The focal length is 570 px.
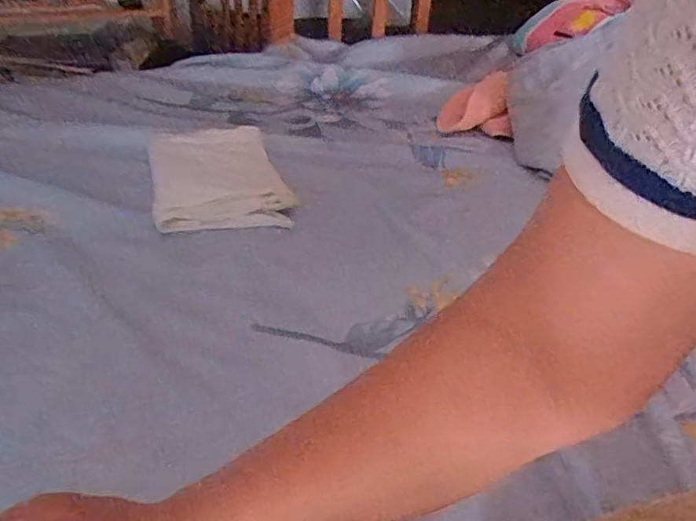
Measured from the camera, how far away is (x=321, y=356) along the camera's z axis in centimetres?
52.0

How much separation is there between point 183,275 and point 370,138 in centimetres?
39.7

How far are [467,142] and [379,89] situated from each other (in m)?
0.208

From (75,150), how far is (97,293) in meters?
0.292

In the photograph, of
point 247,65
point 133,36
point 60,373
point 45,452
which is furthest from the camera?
point 133,36

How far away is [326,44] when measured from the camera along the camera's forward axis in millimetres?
1070

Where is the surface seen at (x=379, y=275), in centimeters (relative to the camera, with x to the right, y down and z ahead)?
(3.4, 1.6, 63.0)

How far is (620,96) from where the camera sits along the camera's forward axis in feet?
0.726

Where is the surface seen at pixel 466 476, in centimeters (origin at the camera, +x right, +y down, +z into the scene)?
(6.1, 11.1, 29.2)

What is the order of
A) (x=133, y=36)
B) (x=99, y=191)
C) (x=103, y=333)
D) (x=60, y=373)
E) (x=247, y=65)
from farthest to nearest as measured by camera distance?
1. (x=133, y=36)
2. (x=247, y=65)
3. (x=99, y=191)
4. (x=103, y=333)
5. (x=60, y=373)

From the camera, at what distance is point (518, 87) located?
2.839 ft

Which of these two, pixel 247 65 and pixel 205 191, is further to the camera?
pixel 247 65

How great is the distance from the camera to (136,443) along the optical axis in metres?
0.450

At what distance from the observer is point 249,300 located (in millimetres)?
576

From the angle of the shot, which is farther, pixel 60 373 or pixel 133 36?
pixel 133 36

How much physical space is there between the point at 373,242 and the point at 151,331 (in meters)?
0.271

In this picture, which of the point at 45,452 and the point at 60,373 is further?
the point at 60,373

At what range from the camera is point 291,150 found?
808 mm

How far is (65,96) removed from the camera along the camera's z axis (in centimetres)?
88.5

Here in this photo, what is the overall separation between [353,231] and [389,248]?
0.050 meters

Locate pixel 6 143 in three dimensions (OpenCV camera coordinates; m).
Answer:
(-0.470, -0.162, 0.784)

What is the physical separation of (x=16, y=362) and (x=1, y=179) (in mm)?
299

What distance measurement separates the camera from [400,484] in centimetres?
28.6
